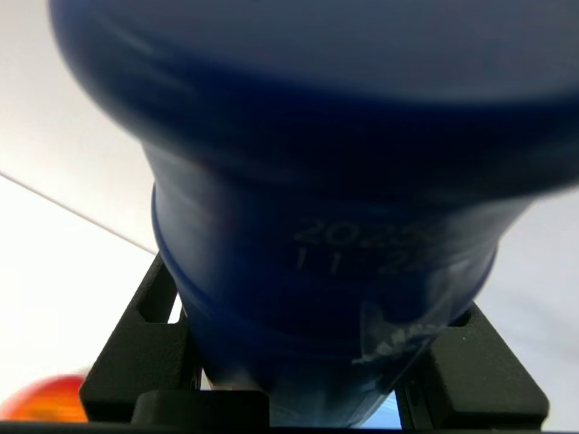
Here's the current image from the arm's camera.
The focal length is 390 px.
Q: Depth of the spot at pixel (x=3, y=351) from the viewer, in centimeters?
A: 27.8 cm
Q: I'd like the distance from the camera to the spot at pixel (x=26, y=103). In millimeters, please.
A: 301 mm
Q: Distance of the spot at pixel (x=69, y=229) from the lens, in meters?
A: 0.371 m
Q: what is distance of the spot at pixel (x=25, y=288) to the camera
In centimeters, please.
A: 31.8 cm
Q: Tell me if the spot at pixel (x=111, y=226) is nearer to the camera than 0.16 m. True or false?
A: false
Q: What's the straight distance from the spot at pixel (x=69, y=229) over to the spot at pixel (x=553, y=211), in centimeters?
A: 38.7 cm
